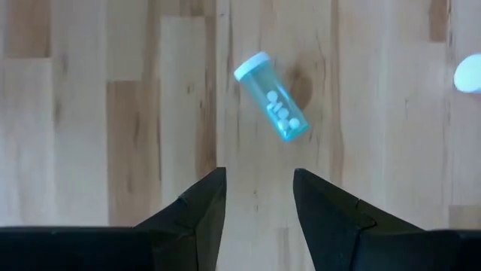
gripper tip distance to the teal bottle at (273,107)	85 millimetres.
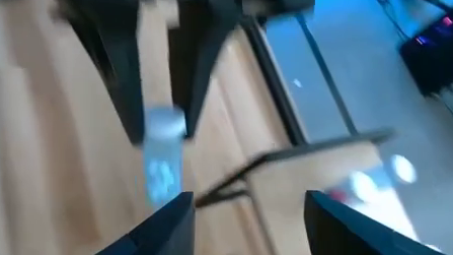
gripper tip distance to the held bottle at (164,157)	77 millimetres.
